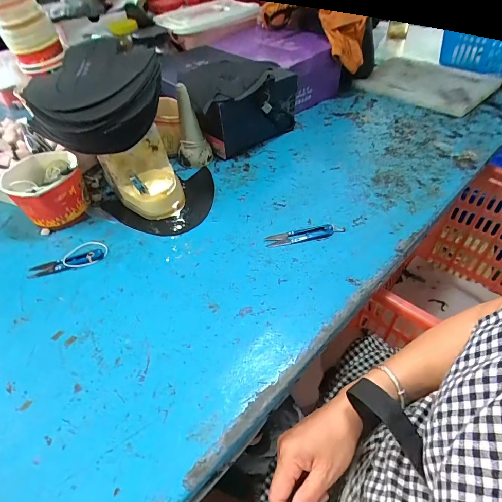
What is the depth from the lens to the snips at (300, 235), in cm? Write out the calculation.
Opposite edges: (265, 243), (344, 227)
Physical span across the line of sight ≈ 12.3 cm
Apparent span = √((344 - 265)² + (243 - 227)²) = 81 px
Focal length ≈ 330 px
Distance from the camera = focal length × physical span / apparent span = 330 × 12.3 / 81 = 50.1 cm
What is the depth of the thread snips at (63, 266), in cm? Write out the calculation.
Opposite edges: (29, 274), (106, 253)
Physical span across the line of sight ≈ 11.9 cm
Apparent span = √((106 - 29)² + (274 - 253)²) = 80 px
Distance from the camera = focal length × physical span / apparent span = 330 × 11.9 / 80 = 49.1 cm
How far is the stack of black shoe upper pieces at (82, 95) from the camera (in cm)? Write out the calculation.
Opposite edges: (20, 95), (160, 95)
Physical span across the line of sight ≈ 21.0 cm
Apparent span = 160 - 20 = 140 px
Distance from the camera = focal length × physical span / apparent span = 330 × 21.0 / 140 = 49.5 cm
